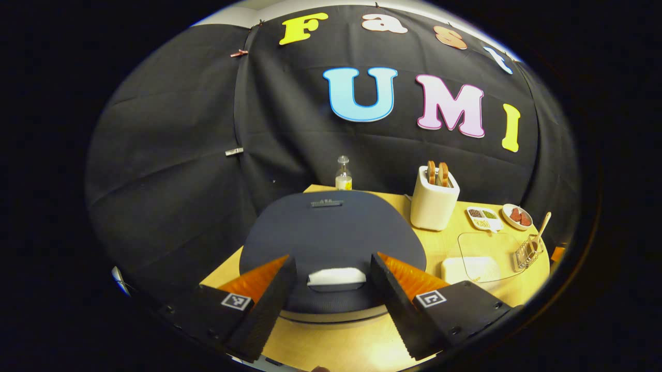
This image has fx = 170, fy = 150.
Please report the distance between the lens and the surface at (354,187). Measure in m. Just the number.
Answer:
0.779
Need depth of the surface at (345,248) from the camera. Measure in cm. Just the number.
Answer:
17.0
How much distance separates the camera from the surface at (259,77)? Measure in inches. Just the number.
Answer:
25.7
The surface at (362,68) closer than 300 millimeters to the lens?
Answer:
No
